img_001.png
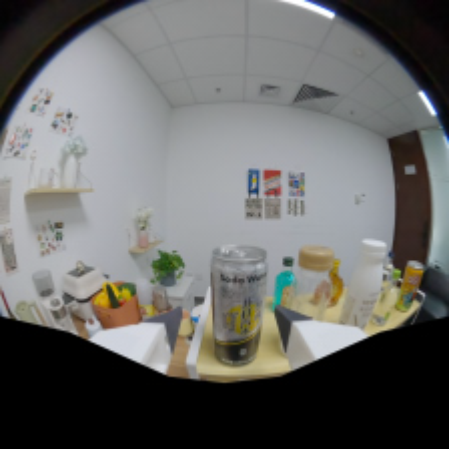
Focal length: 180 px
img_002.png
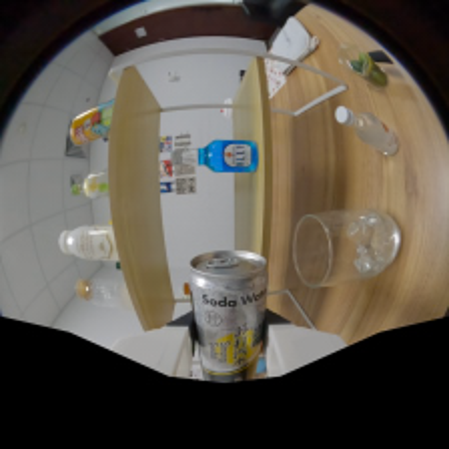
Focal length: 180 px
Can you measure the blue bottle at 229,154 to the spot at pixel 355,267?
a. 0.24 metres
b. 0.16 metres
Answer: b
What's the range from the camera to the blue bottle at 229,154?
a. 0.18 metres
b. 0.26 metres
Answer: a
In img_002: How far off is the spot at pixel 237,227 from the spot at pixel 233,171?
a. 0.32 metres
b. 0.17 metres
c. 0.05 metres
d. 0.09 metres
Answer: b
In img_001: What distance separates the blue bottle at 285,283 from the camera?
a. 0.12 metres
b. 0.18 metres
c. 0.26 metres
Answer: c
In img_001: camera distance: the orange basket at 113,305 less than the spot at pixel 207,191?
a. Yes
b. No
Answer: a
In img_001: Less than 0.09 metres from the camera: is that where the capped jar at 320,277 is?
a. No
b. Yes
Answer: a
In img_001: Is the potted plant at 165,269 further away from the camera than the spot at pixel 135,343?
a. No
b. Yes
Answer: b
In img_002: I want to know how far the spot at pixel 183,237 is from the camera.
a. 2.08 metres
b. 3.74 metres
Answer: a
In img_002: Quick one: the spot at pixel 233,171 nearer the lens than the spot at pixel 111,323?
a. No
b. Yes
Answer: b
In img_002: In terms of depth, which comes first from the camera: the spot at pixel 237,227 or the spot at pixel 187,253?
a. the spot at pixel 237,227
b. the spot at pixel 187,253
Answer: a
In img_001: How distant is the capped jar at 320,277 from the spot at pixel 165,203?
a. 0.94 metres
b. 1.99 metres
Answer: b
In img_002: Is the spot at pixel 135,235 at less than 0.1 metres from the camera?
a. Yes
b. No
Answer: b
